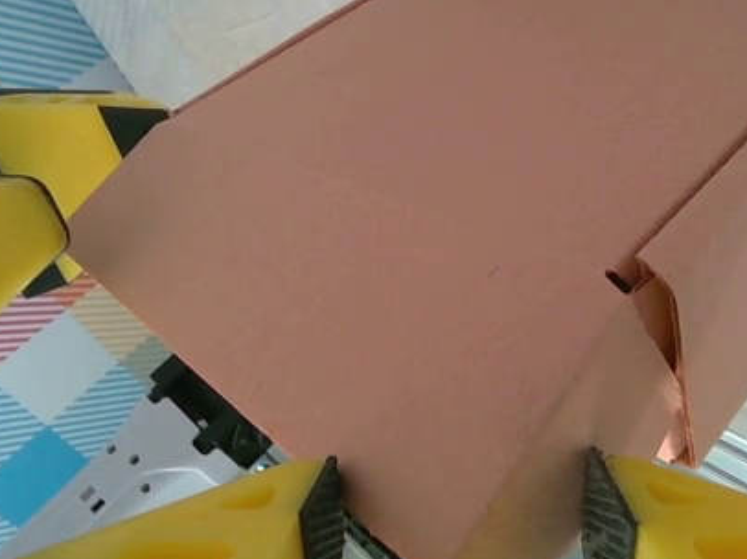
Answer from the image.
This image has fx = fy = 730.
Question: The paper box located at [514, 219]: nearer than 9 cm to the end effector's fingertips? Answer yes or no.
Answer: yes

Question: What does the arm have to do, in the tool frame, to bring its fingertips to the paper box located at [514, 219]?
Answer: right: 0.8 cm; up: 2.3 cm; forward: 3.3 cm

